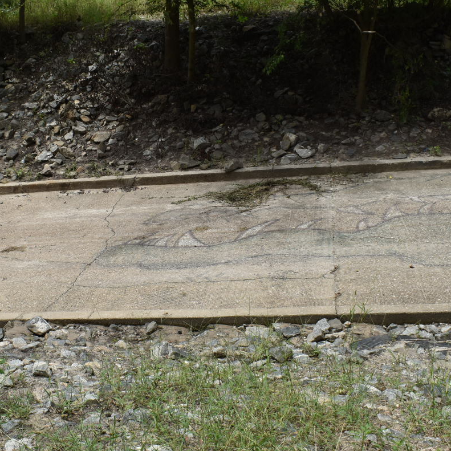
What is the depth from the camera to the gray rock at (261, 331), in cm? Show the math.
Edge pixels: (245, 330), (274, 334)
True size across the line of sight ≈ 22.8 cm
Apparent size = sqrt((274 - 245)^2 + (334 - 330)^2) = 29 px
Focal length ≈ 650 px
Distance = focal length * true size / apparent size = 650 * 22.8 / 29 = 511.0 cm
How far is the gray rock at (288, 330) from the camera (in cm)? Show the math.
Edge pixels: (272, 328), (301, 331)
True size across the line of sight ≈ 22.4 cm
Apparent size = sqrt((301 - 272)^2 + (331 - 328)^2) = 29 px
Distance = focal length * true size / apparent size = 650 * 22.4 / 29 = 502.1 cm
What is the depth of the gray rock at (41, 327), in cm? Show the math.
Edge pixels: (29, 319), (47, 333)
True size across the line of sight ≈ 19.0 cm
Apparent size = sqrt((47 - 29)^2 + (333 - 319)^2) = 23 px
Distance = focal length * true size / apparent size = 650 * 19.0 / 23 = 537.0 cm
